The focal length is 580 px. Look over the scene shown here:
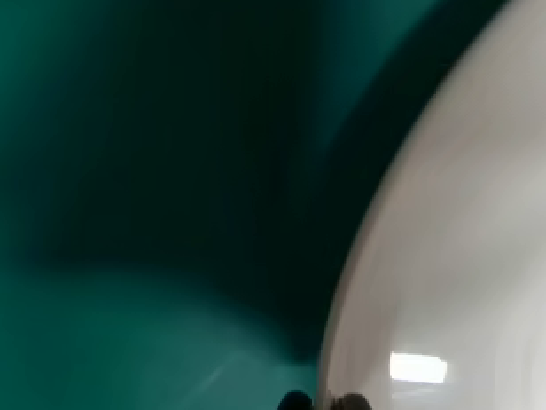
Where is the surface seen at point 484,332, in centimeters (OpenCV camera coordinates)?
(3.9, 2.3, 10.1)

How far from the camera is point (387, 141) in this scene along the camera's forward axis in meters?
0.092

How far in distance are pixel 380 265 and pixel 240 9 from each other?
0.154 ft

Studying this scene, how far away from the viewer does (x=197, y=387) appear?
4.20 inches

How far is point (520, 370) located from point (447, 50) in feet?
0.198

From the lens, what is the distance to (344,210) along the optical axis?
0.096 meters

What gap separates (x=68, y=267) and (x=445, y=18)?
7.3cm

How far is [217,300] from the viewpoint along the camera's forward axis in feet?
0.332

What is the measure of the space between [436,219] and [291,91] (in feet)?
0.106

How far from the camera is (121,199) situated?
95 millimetres

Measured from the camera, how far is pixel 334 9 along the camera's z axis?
8.5cm

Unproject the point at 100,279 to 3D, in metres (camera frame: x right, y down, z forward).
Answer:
(-0.029, 0.013, 0.100)

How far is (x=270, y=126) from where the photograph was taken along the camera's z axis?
0.299ft

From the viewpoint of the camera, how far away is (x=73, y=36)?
8.5 centimetres

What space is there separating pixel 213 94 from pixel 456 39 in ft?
0.124

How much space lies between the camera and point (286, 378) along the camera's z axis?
0.349 ft

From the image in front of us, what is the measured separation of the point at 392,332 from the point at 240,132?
0.146ft

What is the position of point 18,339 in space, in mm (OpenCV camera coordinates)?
(-44, 24, 104)
